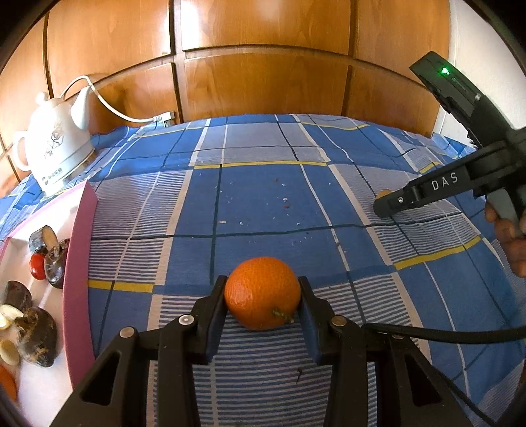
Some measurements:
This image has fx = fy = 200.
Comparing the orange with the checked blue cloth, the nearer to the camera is the orange.
